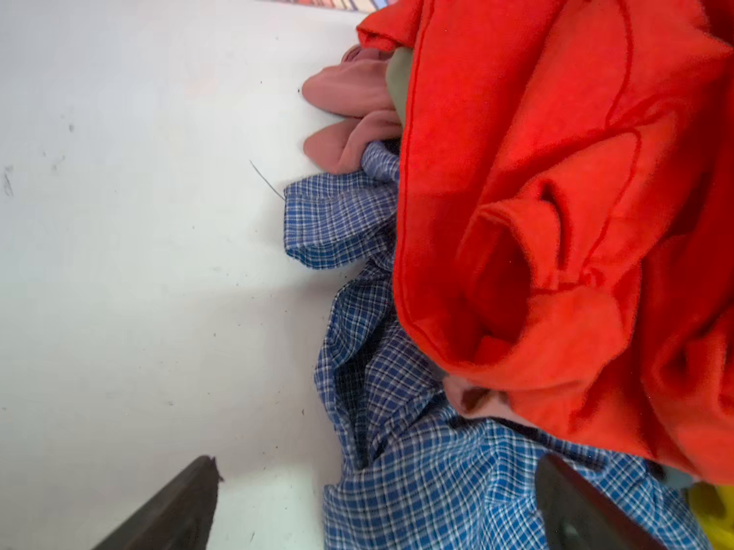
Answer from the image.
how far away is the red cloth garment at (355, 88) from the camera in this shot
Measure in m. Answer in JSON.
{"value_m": 0.255}
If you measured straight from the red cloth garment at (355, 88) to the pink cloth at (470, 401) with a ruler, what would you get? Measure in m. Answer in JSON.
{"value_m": 0.228}
